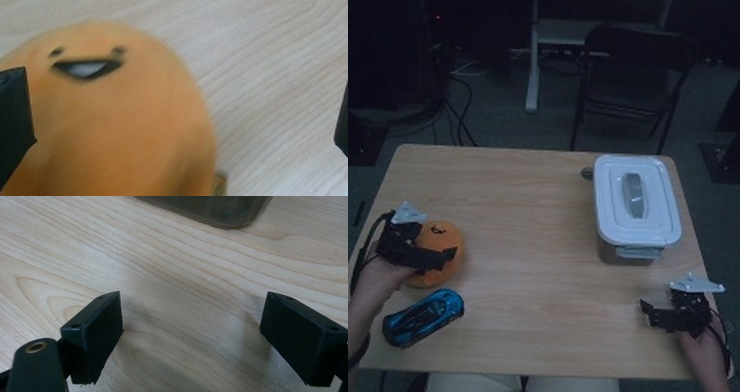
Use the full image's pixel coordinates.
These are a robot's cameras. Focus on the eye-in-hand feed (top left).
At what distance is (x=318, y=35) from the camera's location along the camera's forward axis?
0.26 metres

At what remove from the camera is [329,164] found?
0.721 feet

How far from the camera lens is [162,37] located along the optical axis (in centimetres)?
24.3

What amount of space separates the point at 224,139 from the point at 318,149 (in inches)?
2.58

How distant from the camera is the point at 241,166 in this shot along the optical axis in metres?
0.21

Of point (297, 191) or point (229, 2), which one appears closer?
point (297, 191)

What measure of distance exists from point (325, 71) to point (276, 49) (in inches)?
1.58

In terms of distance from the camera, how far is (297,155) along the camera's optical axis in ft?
0.72

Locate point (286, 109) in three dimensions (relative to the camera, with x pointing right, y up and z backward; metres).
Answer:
(0.082, -0.008, -0.232)

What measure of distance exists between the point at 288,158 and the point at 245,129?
1.31 inches

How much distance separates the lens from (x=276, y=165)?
0.21 metres

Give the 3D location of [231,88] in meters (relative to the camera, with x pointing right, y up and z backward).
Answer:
(0.042, 0.008, -0.233)

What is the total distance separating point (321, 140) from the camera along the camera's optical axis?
0.23m

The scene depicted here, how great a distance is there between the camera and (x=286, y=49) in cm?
25.2

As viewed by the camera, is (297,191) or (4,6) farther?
(4,6)

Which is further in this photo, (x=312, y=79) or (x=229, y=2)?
(x=229, y=2)
